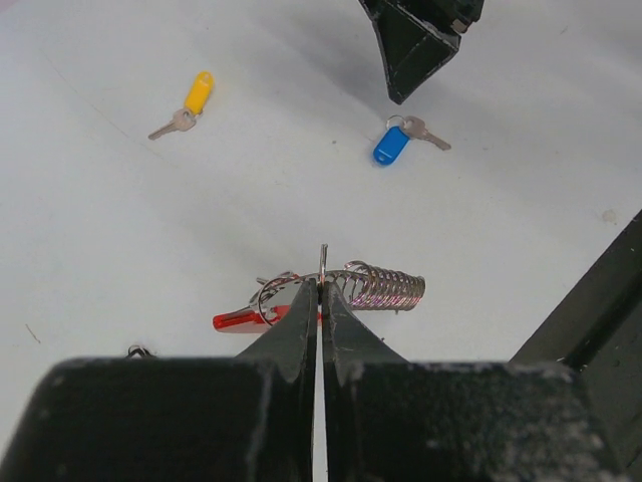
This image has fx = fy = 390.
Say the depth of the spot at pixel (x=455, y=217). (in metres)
From where the picture was taken, the spot at pixel (x=455, y=217) is about 0.353 m away.
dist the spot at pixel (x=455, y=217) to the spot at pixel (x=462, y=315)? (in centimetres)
The actual distance between the spot at pixel (x=455, y=217) and the spot at pixel (x=462, y=315) is close to 8.8 cm.
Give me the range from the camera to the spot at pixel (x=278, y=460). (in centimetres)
The spot at pixel (x=278, y=460) has a depth from the camera of 4.8 cm.
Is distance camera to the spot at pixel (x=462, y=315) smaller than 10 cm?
no
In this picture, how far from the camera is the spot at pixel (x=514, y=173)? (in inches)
Relative to the camera, the spot at pixel (x=514, y=173) sits at a depth of 14.2 in.
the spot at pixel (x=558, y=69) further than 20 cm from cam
yes
